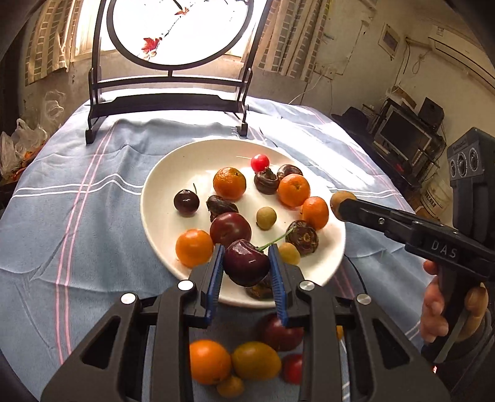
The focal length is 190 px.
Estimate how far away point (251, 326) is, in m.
0.151
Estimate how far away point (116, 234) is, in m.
0.162
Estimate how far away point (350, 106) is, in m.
1.219
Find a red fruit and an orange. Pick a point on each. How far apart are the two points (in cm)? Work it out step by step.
Red fruit: pixel (260, 162), depth ≈ 28.6 cm
Orange: pixel (229, 182), depth ≈ 23.1 cm
Offset across the image ≈ 5.6 cm
Depth offset = 28.6 - 23.1 = 5.5 cm
Straight-line distance = sqrt(offset across the image^2 + depth offset^2) = sqrt(5.6^2 + 5.5^2) = 7.8 cm
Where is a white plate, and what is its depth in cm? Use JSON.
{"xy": [195, 162], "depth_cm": 26.8}
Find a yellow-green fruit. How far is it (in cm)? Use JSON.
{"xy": [255, 360], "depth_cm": 10.7}
